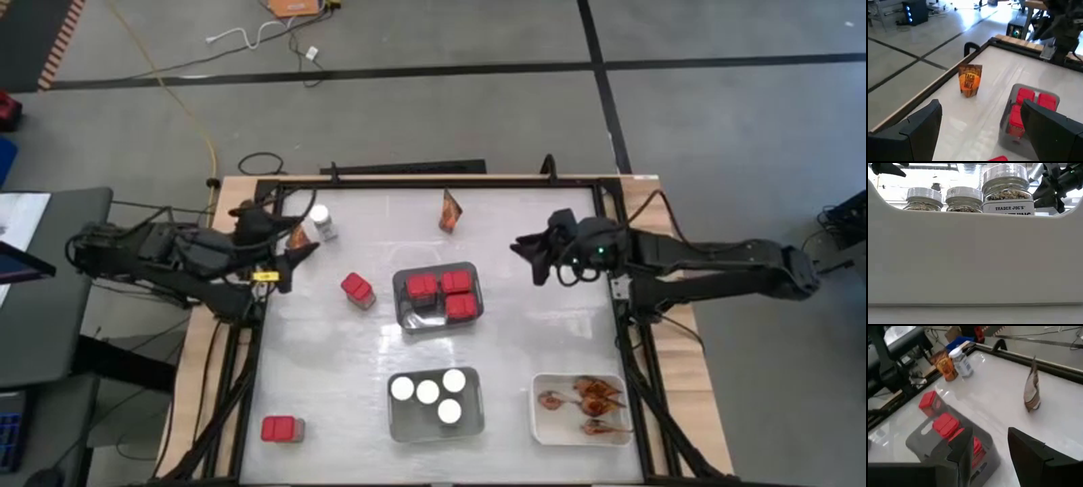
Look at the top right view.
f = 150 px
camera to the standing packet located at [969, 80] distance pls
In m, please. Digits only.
0.51
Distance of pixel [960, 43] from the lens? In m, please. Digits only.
2.92
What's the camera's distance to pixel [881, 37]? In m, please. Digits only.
3.04
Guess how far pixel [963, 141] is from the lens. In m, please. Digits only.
0.41
